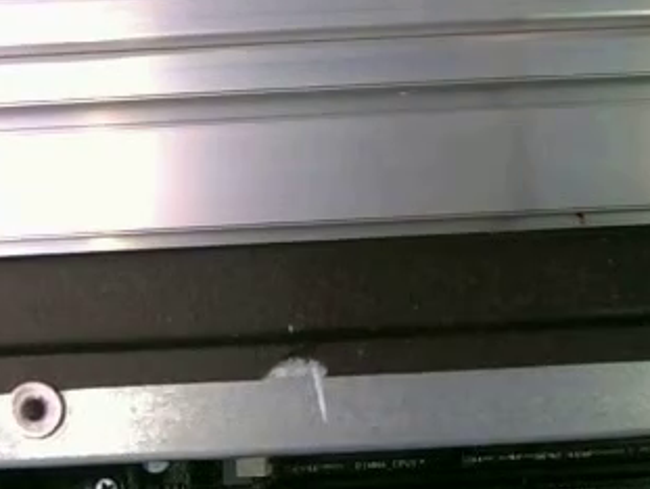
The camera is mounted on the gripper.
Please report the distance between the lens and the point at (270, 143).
Roughly 25.4 centimeters.
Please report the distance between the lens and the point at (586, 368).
Roughly 7.0 centimeters.
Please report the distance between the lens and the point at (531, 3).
Roughly 24.4 centimeters.
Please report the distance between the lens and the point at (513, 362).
Roughly 7.0 centimeters.
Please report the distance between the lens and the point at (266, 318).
Roughly 7.2 centimeters.
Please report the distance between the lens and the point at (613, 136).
Roughly 24.3 centimeters.
